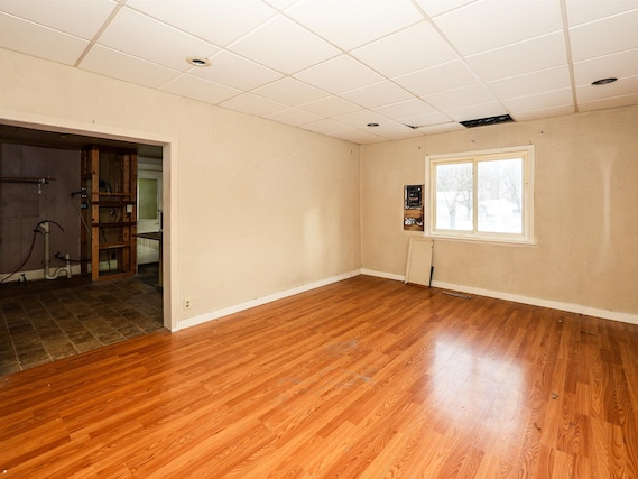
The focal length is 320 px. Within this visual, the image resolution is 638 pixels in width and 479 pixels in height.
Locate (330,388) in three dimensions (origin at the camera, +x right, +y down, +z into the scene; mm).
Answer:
(97, 1234, 2649)

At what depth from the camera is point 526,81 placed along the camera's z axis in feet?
10.7

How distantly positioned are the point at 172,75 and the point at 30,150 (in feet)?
17.3

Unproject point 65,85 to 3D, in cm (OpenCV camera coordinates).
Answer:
(-234, -142, 303)

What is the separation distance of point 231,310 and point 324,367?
195 cm

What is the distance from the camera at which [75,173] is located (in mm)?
6979

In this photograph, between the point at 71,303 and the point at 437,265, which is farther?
the point at 437,265

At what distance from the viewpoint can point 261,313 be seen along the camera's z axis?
14.7 ft

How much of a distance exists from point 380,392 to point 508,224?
3.80 metres

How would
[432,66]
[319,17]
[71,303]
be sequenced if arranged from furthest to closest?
[71,303] → [432,66] → [319,17]

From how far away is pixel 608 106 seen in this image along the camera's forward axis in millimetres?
3962

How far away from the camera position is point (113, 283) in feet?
20.1

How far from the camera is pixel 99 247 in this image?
6371 mm

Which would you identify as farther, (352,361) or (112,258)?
(112,258)

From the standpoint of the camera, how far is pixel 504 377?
2.79 meters

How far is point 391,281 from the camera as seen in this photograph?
6.34 metres

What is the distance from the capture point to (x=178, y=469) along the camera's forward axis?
6.02 feet

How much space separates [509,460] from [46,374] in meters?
3.66

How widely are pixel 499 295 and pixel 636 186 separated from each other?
224cm

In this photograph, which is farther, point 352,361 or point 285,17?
point 352,361

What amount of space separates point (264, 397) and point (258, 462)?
66cm

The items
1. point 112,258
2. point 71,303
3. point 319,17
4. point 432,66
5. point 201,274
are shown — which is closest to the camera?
point 319,17

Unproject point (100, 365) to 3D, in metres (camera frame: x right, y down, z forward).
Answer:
(-2.03, 1.17, 3.04)
